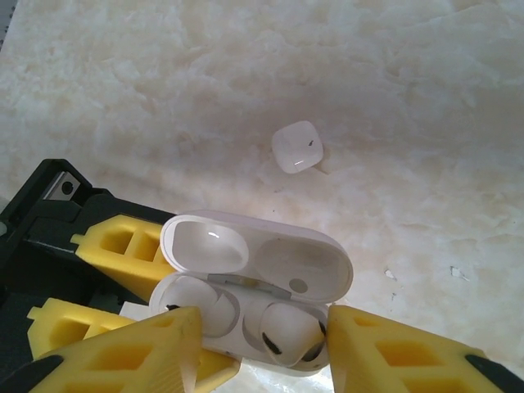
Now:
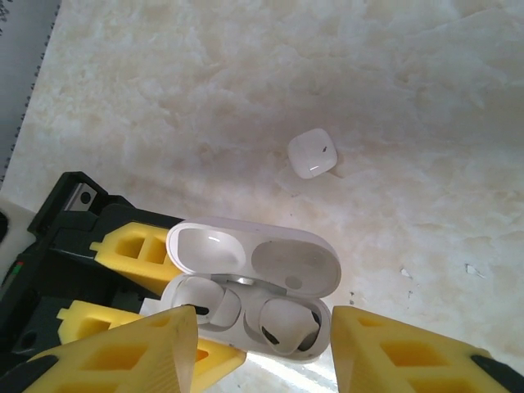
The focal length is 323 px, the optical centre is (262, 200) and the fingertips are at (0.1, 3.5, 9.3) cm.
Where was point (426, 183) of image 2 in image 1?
[413, 182]
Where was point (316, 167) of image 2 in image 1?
[301, 161]
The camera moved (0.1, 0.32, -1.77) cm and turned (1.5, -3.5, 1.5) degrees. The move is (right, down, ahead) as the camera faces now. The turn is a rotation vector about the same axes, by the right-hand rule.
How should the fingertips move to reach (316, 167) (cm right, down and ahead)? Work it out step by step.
Same point in image 1: (301, 161)
Lens distortion: small
Corrected for the turn = (301, 161) rotated by (-1.5, 3.5, -1.5) degrees = (320, 168)
Parallax in x = 320 - 316 = 4 px, too small to triangulate
Depth by eye ≈ 31.2 cm
Right of the camera = (x - centre x) * depth / focal length = (316 - 262) * 31.2 / 323 = 5.2 cm
Down from the camera = (y - centre y) * depth / focal length = (167 - 200) * 31.2 / 323 = -3.2 cm
Offset = (right, down, depth) - fingertips = (5.2, -3.2, 31.2) - (0.1, 3.5, 9.3) = (5.1, -6.7, 21.9) cm
Would closing now pinch that exact spot? no
